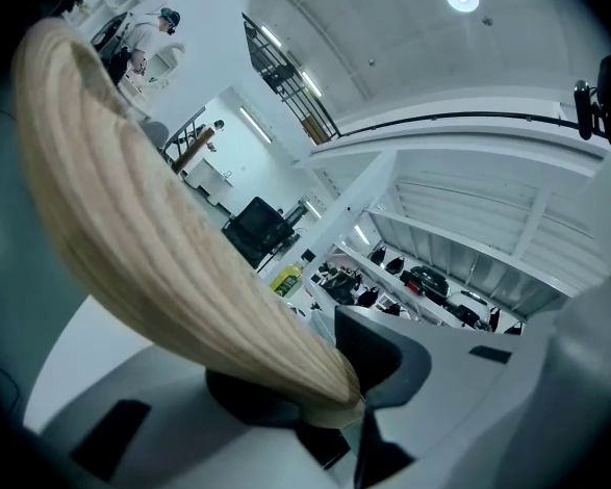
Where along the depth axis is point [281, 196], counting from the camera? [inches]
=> Roughly 175.7 inches.
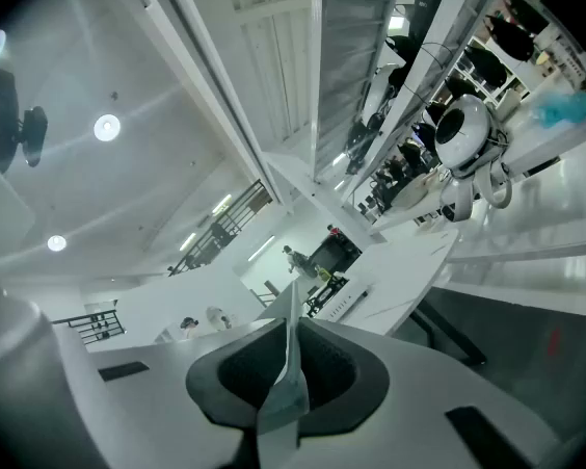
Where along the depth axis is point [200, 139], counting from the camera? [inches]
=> Roughly 163.8 inches.
